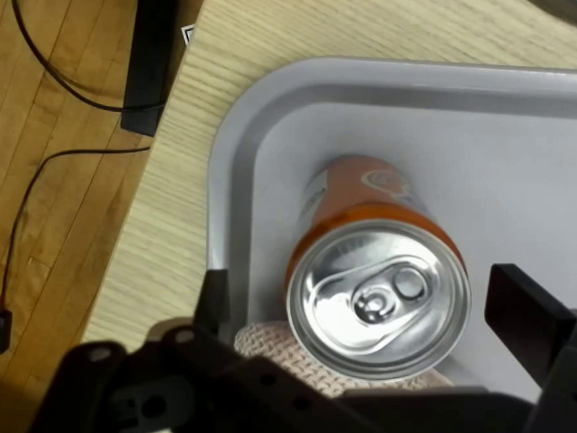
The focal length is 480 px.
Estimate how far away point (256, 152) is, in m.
0.238
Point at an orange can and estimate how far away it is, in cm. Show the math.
Location: (379, 294)
Edge pixels: (292, 251), (469, 291)
Size in the image = √((469 - 292)² + (291 - 251)²) = 181 px
True size ≈ 5.3 cm
Depth = focal length × true size / size in the image = 480 × 5.3 / 181 = 14.1 cm
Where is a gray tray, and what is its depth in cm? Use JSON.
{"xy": [537, 152], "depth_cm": 22.2}
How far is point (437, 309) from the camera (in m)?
0.143
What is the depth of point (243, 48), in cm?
22.8
